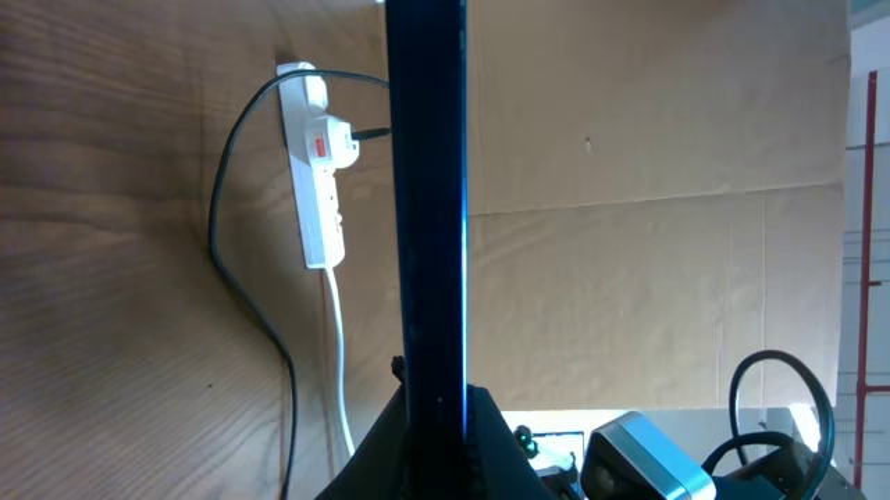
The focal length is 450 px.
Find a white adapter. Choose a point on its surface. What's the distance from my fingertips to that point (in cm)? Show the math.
Where the fingertips would meet: at (444, 410), depth: about 9.5 cm
White adapter: at (323, 146), depth: about 43.2 cm
Forward = object depth - fingertip depth = 43.2 - 9.5 = 33.7 cm
Right of the fingertips: about -11.9 cm
Down from the fingertips: about -13.3 cm
Total distance = sqrt(forward^2 + right^2 + down^2) = sqrt(33.7^2 + (-11.9)^2 + (-13.3)^2) = 38.1 cm
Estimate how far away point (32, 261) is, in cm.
20.1
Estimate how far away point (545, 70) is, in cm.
82.6
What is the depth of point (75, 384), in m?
0.22
